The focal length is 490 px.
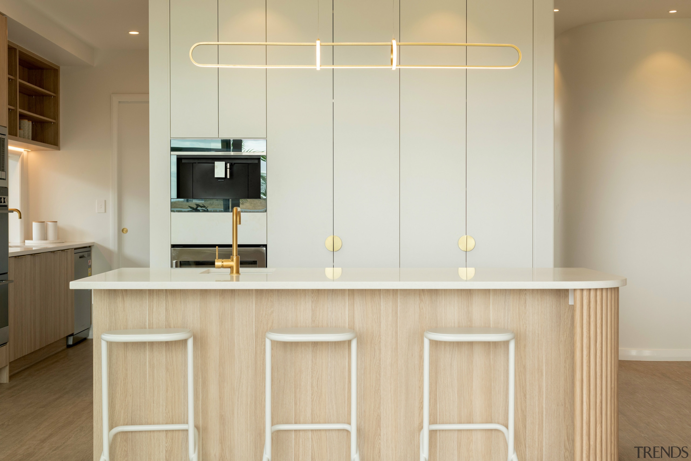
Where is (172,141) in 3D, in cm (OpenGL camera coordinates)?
(-120, 62, -338)

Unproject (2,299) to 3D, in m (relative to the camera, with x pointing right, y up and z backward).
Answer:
(-2.43, -0.49, -3.46)

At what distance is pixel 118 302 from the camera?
2244 mm

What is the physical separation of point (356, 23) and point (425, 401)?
2553mm

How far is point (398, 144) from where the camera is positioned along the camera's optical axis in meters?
3.41

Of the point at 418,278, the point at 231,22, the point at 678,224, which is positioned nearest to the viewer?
the point at 418,278

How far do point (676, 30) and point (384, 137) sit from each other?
291cm

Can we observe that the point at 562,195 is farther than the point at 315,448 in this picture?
Yes

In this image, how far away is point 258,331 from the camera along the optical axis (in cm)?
226

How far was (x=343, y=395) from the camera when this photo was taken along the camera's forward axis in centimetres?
226

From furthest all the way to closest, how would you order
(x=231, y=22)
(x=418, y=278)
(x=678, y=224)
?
(x=678, y=224)
(x=231, y=22)
(x=418, y=278)

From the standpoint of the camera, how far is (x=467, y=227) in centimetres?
342

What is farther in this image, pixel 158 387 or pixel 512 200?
pixel 512 200

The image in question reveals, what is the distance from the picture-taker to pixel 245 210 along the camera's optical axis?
3.43m

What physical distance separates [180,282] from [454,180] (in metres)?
2.07

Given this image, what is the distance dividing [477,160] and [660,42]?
228 centimetres

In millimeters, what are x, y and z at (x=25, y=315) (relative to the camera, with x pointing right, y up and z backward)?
(-2477, -657, -3791)

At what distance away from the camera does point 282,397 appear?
226 cm

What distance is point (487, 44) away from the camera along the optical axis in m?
2.45

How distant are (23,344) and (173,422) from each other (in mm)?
2271

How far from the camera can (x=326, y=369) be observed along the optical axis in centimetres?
226

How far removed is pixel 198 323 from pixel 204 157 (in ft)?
4.93

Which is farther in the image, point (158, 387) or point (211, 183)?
point (211, 183)
